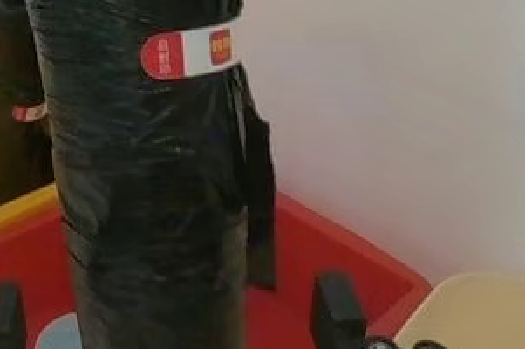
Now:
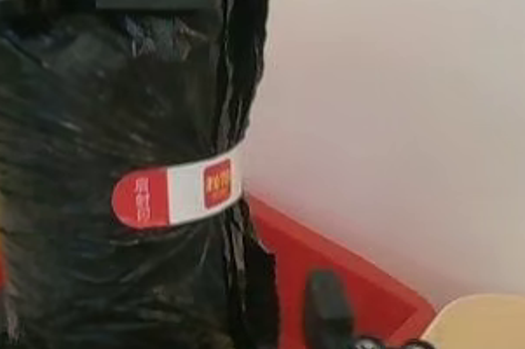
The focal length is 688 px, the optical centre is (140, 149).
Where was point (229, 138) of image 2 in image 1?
moved
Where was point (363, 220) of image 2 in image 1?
[366, 204]
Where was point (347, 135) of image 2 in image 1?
[351, 123]
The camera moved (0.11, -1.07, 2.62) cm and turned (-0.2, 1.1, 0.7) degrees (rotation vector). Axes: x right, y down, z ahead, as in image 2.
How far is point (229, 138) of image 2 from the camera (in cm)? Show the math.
In image 1: it moved, so can't triangulate
Estimated depth ≈ 11.8 cm
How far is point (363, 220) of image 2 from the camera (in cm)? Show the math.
In image 1: (366, 204)
Lens distortion: small
Corrected for the turn = (366, 204) rotated by (0.2, -1.1, -0.7) degrees = (352, 199)
Parallax in y = 199 − 220 = -21 px
Pixels from centre = 199 − 149 = 50 px
Depth = (focal length × move down − pixels from centre × move ahead) / parallax = (688 × (-1.07) − 50 × 2.62) / (-21) = (-736.16 − 131) / (-21) = -867.16 / (-21) = 41.3 cm
